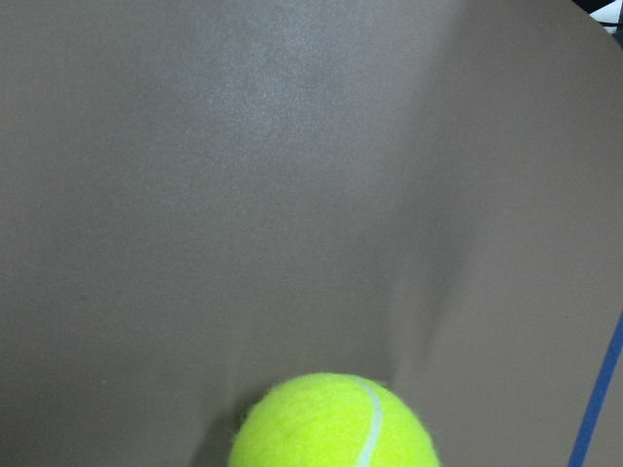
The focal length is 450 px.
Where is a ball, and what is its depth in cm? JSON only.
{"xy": [321, 418], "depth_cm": 13.4}
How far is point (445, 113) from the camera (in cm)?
21.1
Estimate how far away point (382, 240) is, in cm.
19.8
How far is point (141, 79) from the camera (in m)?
0.164
